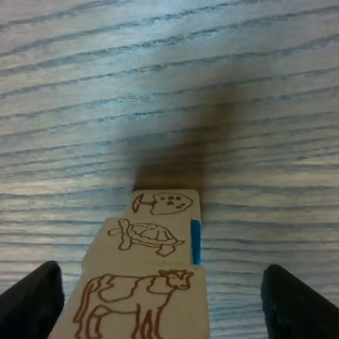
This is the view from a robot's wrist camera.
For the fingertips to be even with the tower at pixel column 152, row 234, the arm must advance 0.4 inches.
